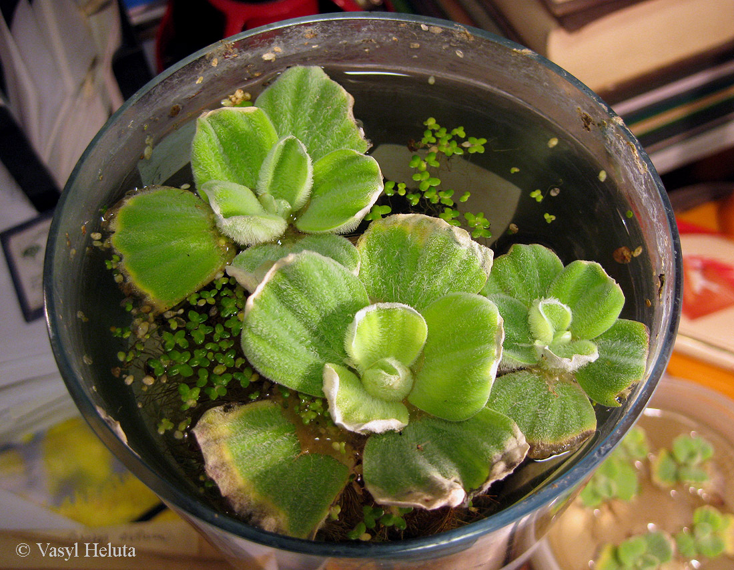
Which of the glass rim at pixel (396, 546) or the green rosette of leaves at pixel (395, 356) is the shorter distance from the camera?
The glass rim

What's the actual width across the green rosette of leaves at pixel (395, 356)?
6.3 centimetres

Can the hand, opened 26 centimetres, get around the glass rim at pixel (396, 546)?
Yes

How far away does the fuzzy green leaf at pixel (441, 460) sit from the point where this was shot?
18.0 centimetres

